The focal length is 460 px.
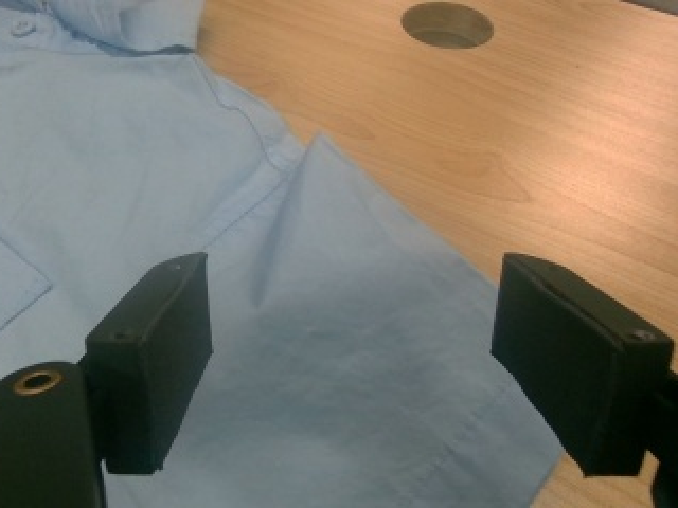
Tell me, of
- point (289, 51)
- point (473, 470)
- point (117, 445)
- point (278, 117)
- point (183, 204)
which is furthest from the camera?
point (289, 51)

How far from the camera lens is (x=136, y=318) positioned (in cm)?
6.9

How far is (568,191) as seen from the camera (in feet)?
0.60

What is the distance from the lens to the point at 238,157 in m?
0.18

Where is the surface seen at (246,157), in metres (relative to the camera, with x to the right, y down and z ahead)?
(-0.036, -0.038, 0.180)

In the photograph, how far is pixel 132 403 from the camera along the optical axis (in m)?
0.07

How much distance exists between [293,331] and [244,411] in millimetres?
28

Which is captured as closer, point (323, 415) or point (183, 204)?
point (323, 415)

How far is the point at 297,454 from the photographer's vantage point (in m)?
0.12

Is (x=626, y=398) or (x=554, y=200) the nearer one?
(x=626, y=398)

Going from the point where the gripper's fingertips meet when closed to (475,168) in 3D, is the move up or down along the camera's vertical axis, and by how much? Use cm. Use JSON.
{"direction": "up", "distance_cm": 4.1}

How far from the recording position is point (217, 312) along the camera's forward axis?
0.14m

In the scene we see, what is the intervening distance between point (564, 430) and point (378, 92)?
6.82 inches

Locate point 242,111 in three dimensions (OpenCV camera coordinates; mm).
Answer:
(-41, -60, 192)

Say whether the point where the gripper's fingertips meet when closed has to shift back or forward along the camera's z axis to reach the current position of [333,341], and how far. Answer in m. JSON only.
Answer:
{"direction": "forward", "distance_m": 0.027}

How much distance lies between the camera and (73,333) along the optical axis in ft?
0.45

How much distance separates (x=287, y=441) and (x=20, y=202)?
12.8cm

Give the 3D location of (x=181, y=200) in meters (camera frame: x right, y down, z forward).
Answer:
(-0.058, -0.020, 0.166)

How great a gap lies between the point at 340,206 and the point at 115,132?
0.11 m

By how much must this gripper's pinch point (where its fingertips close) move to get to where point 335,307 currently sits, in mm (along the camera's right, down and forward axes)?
(-4, 11, 33)

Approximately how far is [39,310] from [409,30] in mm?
221

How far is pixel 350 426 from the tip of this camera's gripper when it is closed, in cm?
4.2

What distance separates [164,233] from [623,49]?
24.7cm

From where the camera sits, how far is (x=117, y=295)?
0.14 m

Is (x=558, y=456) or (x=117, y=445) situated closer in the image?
(x=117, y=445)

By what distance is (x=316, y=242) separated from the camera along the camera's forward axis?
0.13m

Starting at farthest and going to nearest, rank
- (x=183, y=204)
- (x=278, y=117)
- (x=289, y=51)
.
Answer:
1. (x=289, y=51)
2. (x=278, y=117)
3. (x=183, y=204)
